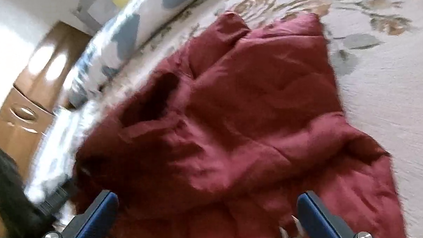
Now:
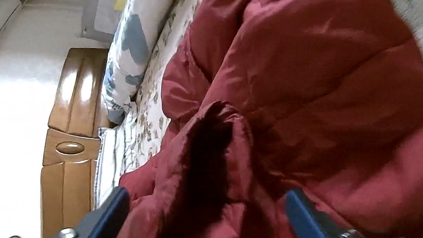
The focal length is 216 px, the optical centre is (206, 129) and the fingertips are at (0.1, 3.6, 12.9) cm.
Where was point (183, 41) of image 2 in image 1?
[180, 49]
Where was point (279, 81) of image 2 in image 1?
[244, 81]
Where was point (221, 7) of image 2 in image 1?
[223, 34]
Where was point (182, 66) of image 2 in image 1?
[175, 65]
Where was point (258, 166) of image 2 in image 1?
[223, 125]
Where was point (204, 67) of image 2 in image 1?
[194, 69]
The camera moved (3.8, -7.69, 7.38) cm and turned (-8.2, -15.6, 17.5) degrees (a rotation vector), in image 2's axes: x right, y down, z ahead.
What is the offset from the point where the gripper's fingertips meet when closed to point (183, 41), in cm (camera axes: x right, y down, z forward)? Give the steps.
In image 1: (180, 49)
Lens distortion: too large to triangulate
Estimated depth ≈ 30.8 cm
Right of the camera ≈ -3.5 cm
Down from the camera ≈ -13.4 cm
From the fingertips = (right, down, depth) - fingertips = (-3.5, -13.4, 30.8) - (0.1, 3.6, 12.9) = (-3.6, -17.0, 17.9) cm
Between the fingers? no
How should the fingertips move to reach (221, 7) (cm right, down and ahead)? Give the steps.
In image 1: (223, 34)
Lens distortion: too large to triangulate
Estimated depth ≈ 21.4 cm
Right of the camera ≈ 1.7 cm
Down from the camera ≈ -13.7 cm
From the fingertips = (right, down, depth) - fingertips = (1.7, -13.7, 21.4) - (0.1, 3.6, 12.9) = (1.6, -17.3, 8.5) cm
Between the fingers? no
